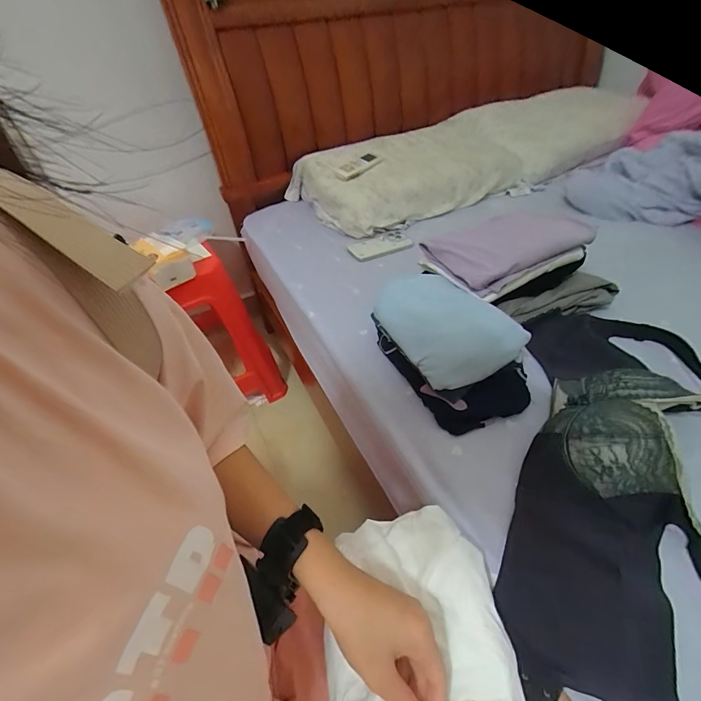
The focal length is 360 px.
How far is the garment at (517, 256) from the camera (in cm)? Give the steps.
Opposite edges: (443, 275), (591, 226)
Actual size ≈ 25.5 cm
Size in the image = √((591 - 443)² + (275 - 226)²) = 156 px
Distance = focal length · actual size / size in the image = 360 · 25.5 / 156 = 58.8 cm
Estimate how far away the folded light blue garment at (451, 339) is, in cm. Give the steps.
Opposite edges: (405, 276), (492, 375)
Actual size ≈ 18.9 cm
Size in the image = √((492 - 405)² + (375 - 276)²) = 132 px
Distance = focal length · actual size / size in the image = 360 · 18.9 / 132 = 51.5 cm
